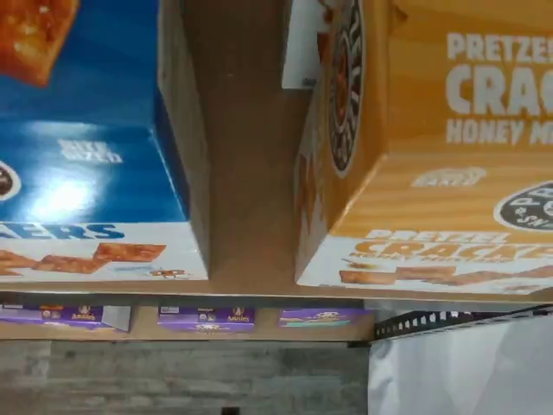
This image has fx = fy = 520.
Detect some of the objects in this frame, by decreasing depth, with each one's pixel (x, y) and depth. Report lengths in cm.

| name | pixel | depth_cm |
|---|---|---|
| purple box | [289, 317] | 81.9 |
| purple box | [174, 318] | 74.2 |
| purple box | [85, 316] | 73.6 |
| blue cracker box | [104, 164] | 13.1 |

